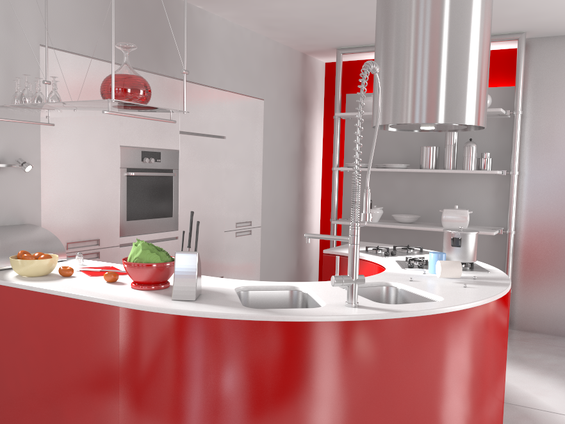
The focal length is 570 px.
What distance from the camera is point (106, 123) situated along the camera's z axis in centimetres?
357

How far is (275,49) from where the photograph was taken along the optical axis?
5.36m

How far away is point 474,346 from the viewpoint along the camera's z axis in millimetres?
2260

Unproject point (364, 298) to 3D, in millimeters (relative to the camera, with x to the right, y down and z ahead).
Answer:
(324, 344, 2246)

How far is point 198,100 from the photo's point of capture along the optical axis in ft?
14.4

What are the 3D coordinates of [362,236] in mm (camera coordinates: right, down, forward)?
(827, 249, 5886)

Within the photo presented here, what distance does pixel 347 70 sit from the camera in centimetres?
620

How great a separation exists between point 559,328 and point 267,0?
3695 millimetres

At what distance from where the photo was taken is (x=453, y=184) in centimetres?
541

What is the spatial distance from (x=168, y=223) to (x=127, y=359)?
83.7 inches

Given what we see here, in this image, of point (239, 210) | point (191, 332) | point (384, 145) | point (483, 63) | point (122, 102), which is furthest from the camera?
point (384, 145)

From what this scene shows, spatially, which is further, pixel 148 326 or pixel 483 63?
pixel 483 63

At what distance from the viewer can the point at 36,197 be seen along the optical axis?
3156mm

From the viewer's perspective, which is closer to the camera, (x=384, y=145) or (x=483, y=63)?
(x=483, y=63)

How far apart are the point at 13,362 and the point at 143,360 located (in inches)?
29.0

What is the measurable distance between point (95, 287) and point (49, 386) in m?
0.44

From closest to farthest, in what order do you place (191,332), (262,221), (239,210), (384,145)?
(191,332) < (239,210) < (262,221) < (384,145)

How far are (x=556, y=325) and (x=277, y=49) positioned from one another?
3.55 meters

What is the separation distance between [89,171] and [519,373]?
10.6 feet

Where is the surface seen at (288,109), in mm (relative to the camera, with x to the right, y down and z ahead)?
(60, -1019, 5642)

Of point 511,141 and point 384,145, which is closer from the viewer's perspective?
point 511,141

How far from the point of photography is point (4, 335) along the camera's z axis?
95.6 inches

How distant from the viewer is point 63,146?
3297 mm
